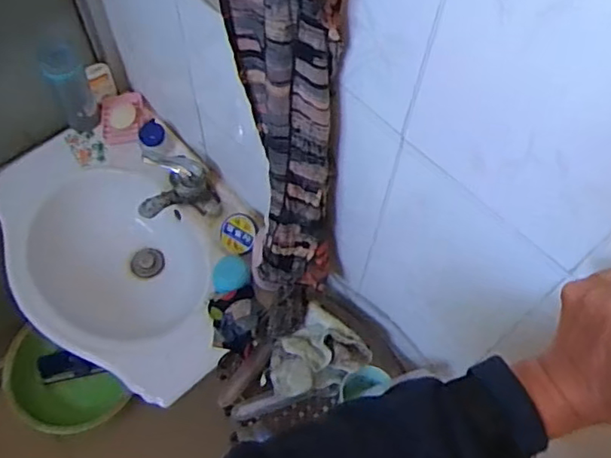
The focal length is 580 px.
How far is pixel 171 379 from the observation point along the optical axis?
922 mm

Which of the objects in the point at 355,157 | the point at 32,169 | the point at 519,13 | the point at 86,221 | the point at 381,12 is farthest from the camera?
the point at 86,221

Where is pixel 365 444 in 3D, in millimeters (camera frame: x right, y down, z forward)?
(39, 140, 376)

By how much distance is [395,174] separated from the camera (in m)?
0.630

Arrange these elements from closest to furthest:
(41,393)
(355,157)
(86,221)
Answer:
(355,157) < (86,221) < (41,393)

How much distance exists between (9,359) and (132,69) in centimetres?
82.4

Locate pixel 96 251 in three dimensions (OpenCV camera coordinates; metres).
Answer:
(-0.441, 0.047, 1.219)

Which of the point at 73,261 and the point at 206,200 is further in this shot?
the point at 73,261

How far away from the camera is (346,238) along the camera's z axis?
817 millimetres

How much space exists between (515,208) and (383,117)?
16.2cm

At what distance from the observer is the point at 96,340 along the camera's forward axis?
1.176 metres

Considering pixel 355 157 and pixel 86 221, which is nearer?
pixel 355 157

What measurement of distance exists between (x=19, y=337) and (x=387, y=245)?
3.659ft

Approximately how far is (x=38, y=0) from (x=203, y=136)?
1.139 ft

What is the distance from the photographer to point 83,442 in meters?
1.435

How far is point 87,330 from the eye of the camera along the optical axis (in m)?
1.198

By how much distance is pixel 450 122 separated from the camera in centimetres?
50.3

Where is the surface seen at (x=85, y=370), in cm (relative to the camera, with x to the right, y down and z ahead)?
(-60.9, 39.3, 159.5)

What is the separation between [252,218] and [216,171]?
4.45 inches

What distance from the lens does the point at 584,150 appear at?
41.7 centimetres

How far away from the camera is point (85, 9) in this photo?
102.9 cm

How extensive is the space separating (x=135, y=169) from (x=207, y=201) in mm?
212

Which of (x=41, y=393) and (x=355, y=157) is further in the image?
(x=41, y=393)
